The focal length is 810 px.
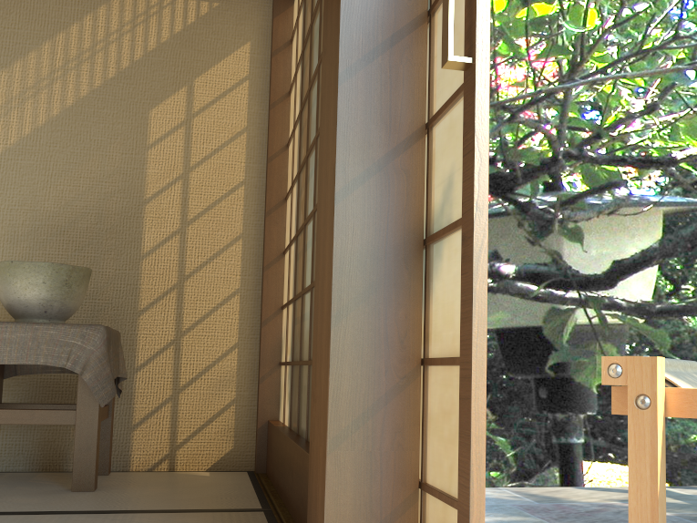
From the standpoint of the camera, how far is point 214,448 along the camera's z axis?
359 centimetres

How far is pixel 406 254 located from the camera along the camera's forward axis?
5.44ft

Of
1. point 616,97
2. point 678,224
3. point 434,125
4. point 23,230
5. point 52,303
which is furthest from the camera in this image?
point 616,97

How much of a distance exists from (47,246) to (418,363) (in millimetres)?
2439

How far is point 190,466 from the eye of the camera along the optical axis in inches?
140

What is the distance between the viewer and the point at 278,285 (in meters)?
3.65

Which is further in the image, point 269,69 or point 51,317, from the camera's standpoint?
point 269,69

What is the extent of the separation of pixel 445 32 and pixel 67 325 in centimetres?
199

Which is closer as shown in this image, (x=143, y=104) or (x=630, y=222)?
(x=143, y=104)

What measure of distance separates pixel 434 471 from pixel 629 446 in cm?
40

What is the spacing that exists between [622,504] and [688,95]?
5.02 meters

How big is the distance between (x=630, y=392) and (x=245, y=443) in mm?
2321

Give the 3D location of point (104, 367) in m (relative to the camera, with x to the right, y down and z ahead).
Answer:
(-0.87, 0.38, 2.92)

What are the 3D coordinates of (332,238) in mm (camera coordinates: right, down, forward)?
(-33, -47, 1648)

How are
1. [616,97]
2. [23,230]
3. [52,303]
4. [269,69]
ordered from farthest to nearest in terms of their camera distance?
[616,97], [269,69], [23,230], [52,303]

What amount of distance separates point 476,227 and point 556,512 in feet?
7.40

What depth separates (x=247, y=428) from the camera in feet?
11.9

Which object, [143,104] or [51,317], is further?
[143,104]

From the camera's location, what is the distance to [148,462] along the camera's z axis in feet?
11.6

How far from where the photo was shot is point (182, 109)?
3758 millimetres

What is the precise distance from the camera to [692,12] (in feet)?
24.3

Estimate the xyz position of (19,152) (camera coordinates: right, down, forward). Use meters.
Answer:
(-1.43, -0.47, 3.61)

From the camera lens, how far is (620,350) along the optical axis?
291 inches
